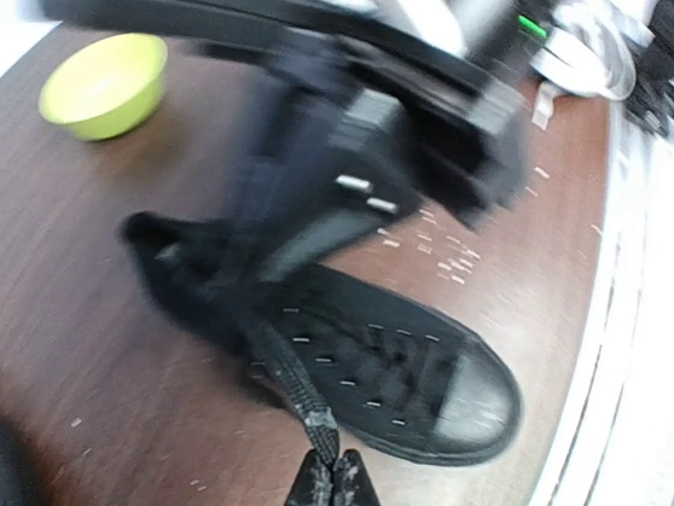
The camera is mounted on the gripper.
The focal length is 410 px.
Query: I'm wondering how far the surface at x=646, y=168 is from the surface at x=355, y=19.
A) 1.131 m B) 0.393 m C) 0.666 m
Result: B)
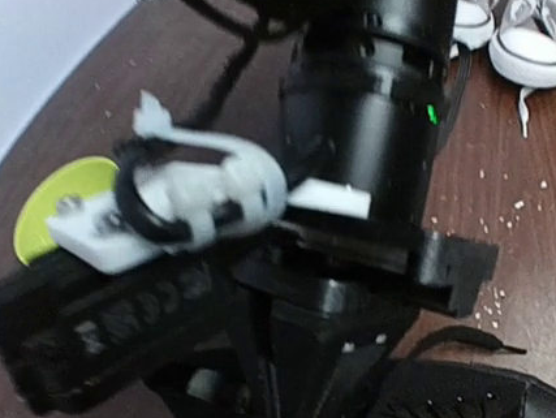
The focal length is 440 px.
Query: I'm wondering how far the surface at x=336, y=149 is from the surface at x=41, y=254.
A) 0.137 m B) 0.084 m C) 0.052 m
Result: B)
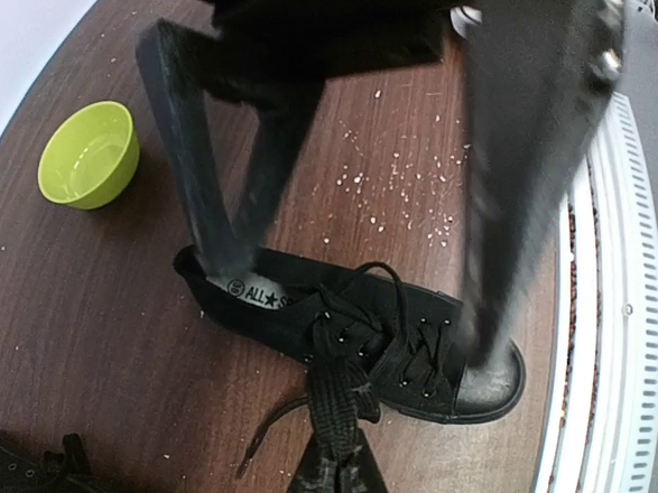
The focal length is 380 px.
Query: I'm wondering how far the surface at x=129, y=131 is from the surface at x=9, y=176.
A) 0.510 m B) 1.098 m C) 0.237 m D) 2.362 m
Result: C)
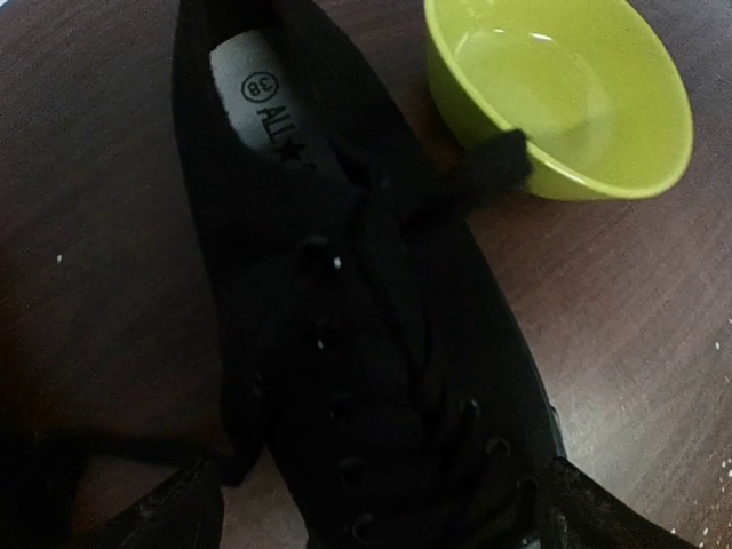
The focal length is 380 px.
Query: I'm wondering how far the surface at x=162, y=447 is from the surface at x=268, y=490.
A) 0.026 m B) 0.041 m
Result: B)
